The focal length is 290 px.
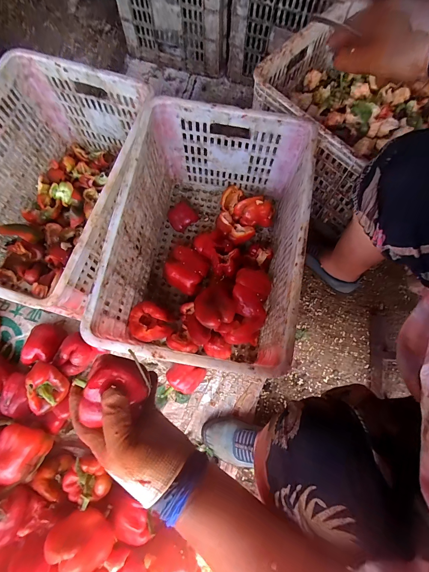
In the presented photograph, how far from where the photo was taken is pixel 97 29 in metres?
1.04

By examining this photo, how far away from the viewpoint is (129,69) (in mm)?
1034

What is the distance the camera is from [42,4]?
106.0 centimetres

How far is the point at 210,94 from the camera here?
97.3 centimetres

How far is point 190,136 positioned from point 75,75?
28.0cm

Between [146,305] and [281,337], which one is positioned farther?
[146,305]

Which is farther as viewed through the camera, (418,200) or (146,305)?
(146,305)

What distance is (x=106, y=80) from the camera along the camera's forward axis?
0.63 metres

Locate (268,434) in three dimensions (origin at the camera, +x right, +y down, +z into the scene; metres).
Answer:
(0.058, 0.160, 0.316)

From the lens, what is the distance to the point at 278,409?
726 mm

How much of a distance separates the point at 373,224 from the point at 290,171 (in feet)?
1.20

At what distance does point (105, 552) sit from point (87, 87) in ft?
3.18

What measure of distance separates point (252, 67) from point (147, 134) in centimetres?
55.4

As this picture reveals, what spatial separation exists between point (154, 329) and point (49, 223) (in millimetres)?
431

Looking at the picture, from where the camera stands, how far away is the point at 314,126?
1.932ft

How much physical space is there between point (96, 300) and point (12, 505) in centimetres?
42.8

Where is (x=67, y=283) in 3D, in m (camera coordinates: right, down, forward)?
(-0.257, -0.005, 0.514)

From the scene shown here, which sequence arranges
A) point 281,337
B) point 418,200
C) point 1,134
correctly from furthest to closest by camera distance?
point 1,134, point 281,337, point 418,200

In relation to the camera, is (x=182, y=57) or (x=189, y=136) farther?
(x=182, y=57)

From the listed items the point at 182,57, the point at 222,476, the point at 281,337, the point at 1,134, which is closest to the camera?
the point at 222,476

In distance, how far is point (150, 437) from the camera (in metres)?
0.30

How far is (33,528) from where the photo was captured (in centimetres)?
57.8

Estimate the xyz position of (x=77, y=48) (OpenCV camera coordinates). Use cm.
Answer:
(-47.9, -82.8, 102.8)
